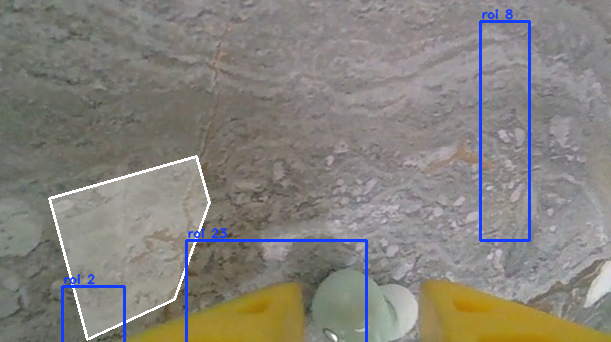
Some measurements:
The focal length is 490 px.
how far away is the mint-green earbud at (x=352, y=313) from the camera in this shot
Roughly 0.101 m

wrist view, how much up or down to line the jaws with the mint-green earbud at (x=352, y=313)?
Down: 0.007 m

